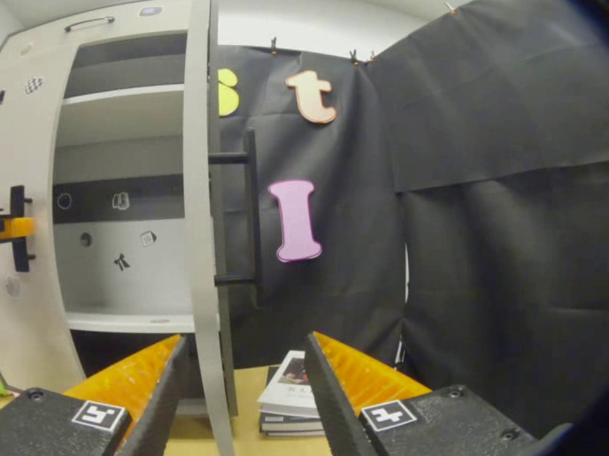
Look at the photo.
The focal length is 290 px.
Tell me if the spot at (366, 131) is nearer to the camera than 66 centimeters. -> no
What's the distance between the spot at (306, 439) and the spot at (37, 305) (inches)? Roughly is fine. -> 24 inches
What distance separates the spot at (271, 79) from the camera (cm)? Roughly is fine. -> 101 centimeters
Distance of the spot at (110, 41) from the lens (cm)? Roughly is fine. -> 33 centimeters
